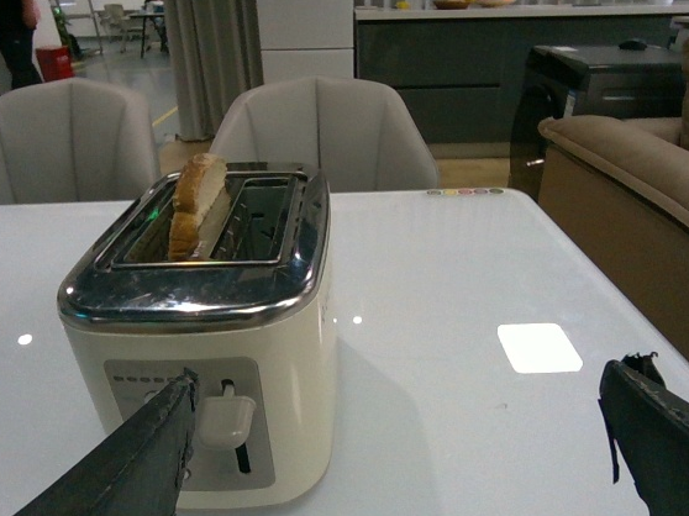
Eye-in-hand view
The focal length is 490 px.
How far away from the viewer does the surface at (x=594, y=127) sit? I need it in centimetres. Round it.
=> 146 centimetres
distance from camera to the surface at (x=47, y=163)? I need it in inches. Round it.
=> 41 inches
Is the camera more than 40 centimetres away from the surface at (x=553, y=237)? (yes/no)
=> yes
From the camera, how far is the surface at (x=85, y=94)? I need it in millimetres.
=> 1022 millimetres
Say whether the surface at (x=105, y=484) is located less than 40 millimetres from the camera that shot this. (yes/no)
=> no
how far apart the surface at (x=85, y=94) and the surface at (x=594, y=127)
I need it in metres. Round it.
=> 1.36 metres
